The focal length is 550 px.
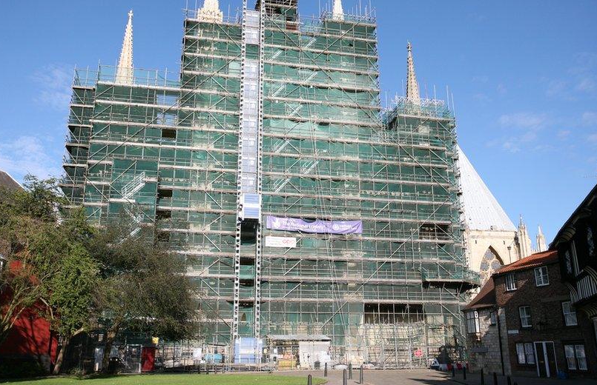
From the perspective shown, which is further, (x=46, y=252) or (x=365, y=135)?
(x=365, y=135)

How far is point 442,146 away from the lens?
166ft

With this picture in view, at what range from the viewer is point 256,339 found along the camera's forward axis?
4051 centimetres

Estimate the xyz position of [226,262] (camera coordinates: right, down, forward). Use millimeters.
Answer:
(-5774, 5614, 44343)

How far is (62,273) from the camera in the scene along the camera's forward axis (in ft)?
83.2

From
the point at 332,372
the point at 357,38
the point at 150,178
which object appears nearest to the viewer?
the point at 332,372

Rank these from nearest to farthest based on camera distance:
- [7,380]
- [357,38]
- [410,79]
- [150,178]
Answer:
[7,380]
[150,178]
[357,38]
[410,79]

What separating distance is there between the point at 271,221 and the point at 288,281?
16.3ft

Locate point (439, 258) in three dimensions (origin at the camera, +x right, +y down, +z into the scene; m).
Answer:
(11.99, 5.63, 47.16)

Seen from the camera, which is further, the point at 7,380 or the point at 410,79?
the point at 410,79

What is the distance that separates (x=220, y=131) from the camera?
46960 millimetres

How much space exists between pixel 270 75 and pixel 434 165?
1685 cm

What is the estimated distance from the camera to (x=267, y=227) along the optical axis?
1752 inches

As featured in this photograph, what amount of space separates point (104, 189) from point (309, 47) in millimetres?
22359

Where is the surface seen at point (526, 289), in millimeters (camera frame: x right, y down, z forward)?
(13091, 5598, 31957)

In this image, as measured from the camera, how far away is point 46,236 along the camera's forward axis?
26014 millimetres

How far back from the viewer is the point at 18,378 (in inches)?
1009

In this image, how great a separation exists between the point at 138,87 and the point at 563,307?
36180mm

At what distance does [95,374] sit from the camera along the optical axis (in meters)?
29.1

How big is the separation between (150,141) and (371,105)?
20005mm

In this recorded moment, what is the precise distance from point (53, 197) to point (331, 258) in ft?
74.0

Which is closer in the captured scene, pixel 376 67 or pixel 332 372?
pixel 332 372

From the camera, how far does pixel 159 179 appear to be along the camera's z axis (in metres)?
44.9
